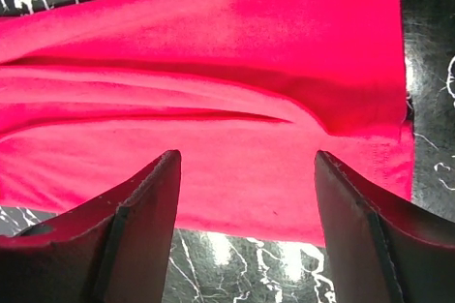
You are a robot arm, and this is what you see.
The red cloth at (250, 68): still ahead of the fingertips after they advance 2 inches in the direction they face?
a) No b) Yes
b

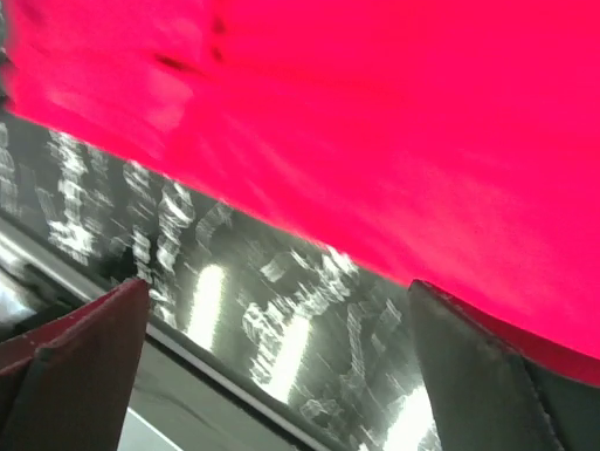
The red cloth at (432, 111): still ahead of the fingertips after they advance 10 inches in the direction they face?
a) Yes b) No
b

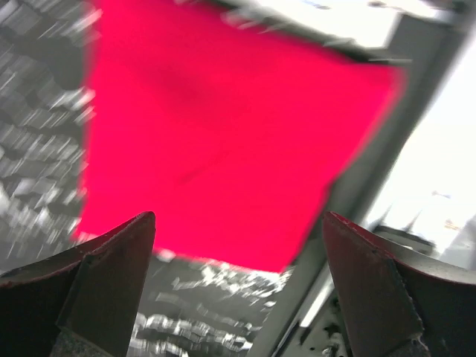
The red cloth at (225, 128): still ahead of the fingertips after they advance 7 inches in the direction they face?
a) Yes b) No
b

